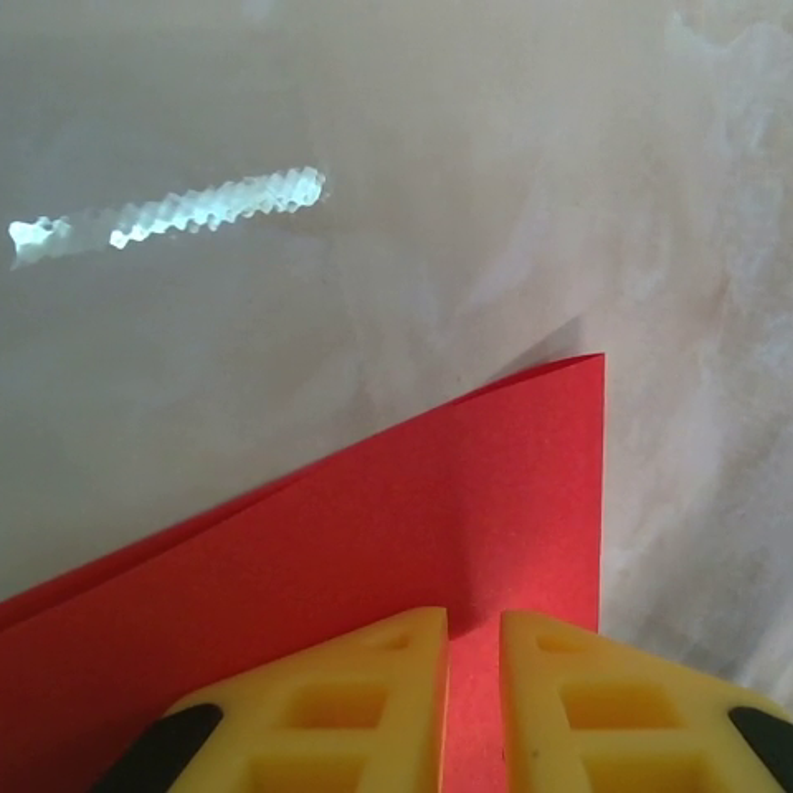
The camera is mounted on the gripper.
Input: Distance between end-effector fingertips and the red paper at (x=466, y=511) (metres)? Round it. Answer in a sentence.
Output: Distance from the claw tips to the red paper is estimated at 0.02 m.
